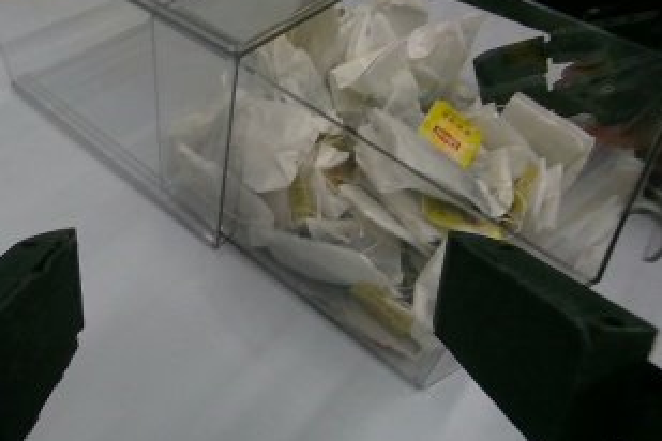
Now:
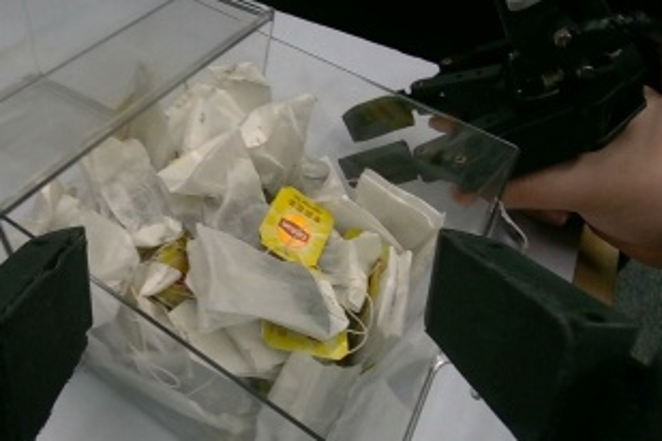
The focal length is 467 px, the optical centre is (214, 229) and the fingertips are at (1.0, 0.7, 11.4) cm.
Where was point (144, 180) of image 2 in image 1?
[313, 80]
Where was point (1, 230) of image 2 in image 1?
[237, 72]
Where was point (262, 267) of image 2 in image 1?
[430, 150]
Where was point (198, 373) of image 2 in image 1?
[368, 234]
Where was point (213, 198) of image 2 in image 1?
[375, 99]
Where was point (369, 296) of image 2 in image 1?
[519, 198]
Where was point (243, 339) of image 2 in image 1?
[407, 213]
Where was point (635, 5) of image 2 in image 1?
out of view
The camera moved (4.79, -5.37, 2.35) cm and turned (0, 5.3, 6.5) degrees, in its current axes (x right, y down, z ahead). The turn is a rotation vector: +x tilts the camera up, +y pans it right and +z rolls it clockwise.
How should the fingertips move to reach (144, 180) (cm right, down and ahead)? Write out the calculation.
Same point in image 1: (313, 80)
Lens distortion: small
Corrected for the turn = (313, 80) rotated by (0, -5.3, -6.5) degrees = (252, 74)
Disparity in x = 252 - 144 = 108 px
Pixels from centre = 252 - 214 = 38 px
Depth = (focal length * move right - pixels from centre * move ahead) / disparity = (467 * 4.79 - 38 * 2.35) / 108 = (2236.93 - 89.3) / 108 = 2147.63 / 108 = 19.9 cm
Right of the camera = (x - centre x) * depth / focal length = (144 - 214) * 19.9 / 467 = -3.0 cm
Down from the camera = (y - centre y) * depth / focal length = (180 - 229) * 19.9 / 467 = -2.1 cm
From the fingertips = (right, down, depth) - fingertips = (-3.0, -2.1, 19.9) - (1.0, 0.7, 11.4) = (-4.0, -2.8, 8.5) cm
Would closing now pinch that exact spot? no
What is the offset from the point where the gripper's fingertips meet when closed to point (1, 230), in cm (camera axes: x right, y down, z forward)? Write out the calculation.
Same point in image 1: (237, 72)
Lens distortion: small
Corrected for the turn = (237, 72) rotated by (0, -5.3, -6.5) degrees = (176, 73)
Disparity in x = 176 - 1 = 175 px
Pixels from centre = 176 - 214 = -38 px
Depth = (focal length * move right - pixels from centre * move ahead) / disparity = (467 * 4.79 - (-38) * 2.35) / 175 = (2236.93 - (-89.3)) / 175 = 2326.23 / 175 = 13.3 cm
Right of the camera = (x - centre x) * depth / focal length = (1 - 214) * 13.3 / 467 = -6.1 cm
Down from the camera = (y - centre y) * depth / focal length = (230 - 229) * 13.3 / 467 = 0.0 cm
From the fingertips = (right, down, depth) - fingertips = (-6.1, 0.0, 13.3) - (1.0, 0.7, 11.4) = (-7.1, -0.7, 1.9) cm
Would closing now pinch that exact spot? no
